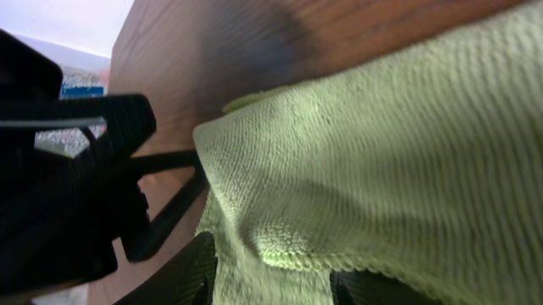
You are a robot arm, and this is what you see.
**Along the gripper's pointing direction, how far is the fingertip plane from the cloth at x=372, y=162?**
0.6 cm

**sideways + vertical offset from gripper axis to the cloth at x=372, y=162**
right by 3.3 cm, up by 3.2 cm

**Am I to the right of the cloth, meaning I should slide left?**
no

